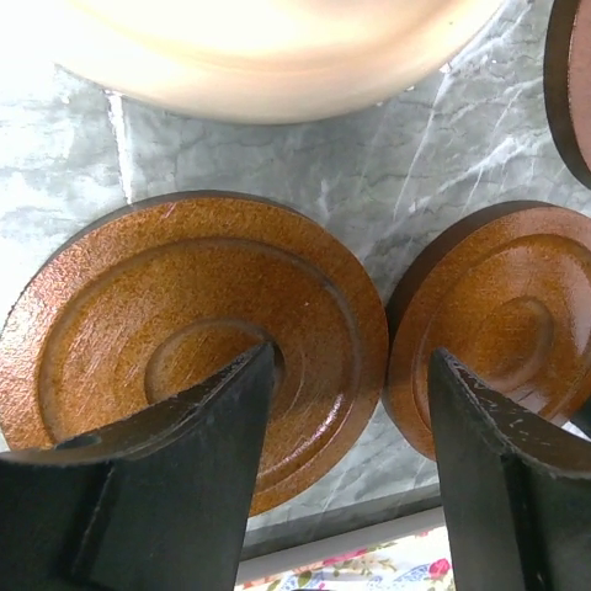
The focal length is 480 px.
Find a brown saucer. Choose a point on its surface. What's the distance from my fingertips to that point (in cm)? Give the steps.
Where the fingertips would meet: at (348, 356), depth ~ 14.9 cm
Brown saucer: at (181, 280), depth ~ 12.9 cm
Ahead = object depth - fingertip depth = 12.9 - 14.9 = -2.0 cm
Right of the fingertips ~ -4.4 cm
Down from the fingertips ~ -2.3 cm
Straight-line distance = sqrt(ahead**2 + right**2 + down**2) = sqrt((-2.0)**2 + (-4.4)**2 + (-2.3)**2) = 5.4 cm
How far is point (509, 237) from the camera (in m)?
0.16
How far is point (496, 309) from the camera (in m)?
0.18
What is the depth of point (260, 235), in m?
0.13
